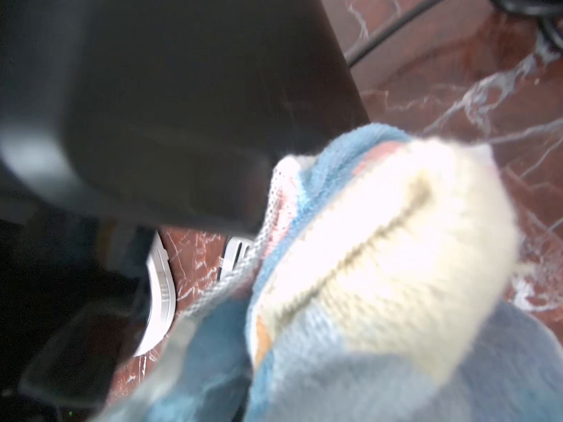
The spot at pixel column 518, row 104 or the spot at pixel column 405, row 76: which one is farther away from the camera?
The spot at pixel column 405, row 76
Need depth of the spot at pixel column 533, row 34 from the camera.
About 15.4 cm
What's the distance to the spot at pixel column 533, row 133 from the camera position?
About 14.7 cm
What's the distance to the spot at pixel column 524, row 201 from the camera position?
About 14.4 cm
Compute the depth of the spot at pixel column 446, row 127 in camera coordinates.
About 17.3 cm
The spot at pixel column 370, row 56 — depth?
About 21.2 cm
